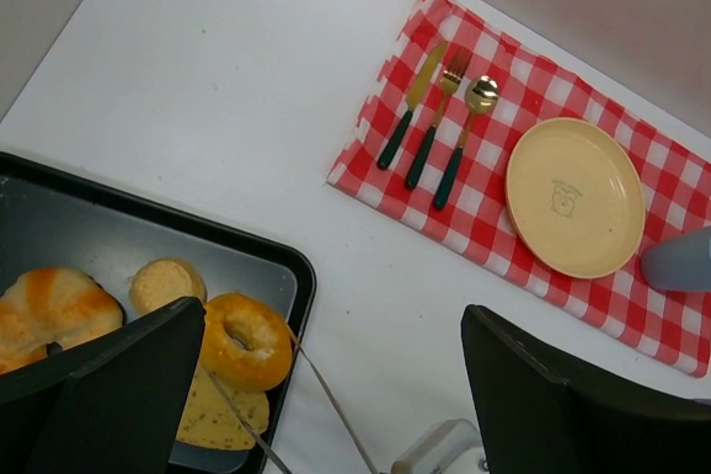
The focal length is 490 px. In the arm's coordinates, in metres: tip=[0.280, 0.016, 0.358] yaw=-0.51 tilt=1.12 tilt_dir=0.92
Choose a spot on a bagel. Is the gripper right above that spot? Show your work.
Bagel: at (245, 340)
Where the gripper would land: (248, 343)
Offset right in the image ≈ -0.001 m
Offset up in the image ≈ 0.003 m
Image right, in the arm's axes = (cos(yaw), sin(yaw)) = (cos(-0.51), sin(-0.51)) = (0.873, -0.488)
Image up, in the arm's axes = (-sin(yaw), cos(yaw)) = (0.488, 0.873)
Move = offset right × image right + offset up × image up = -0.001 × (0.873, -0.488) + 0.003 × (0.488, 0.873) = (0.001, 0.003) m
Target = tip + move = (0.280, 0.016) + (0.001, 0.003) = (0.281, 0.019) m
Distance to move = √(0.001² + 0.003²) = 0.003 m
Lined up (within 0.02 m)? 0.003 < 0.02, so yes
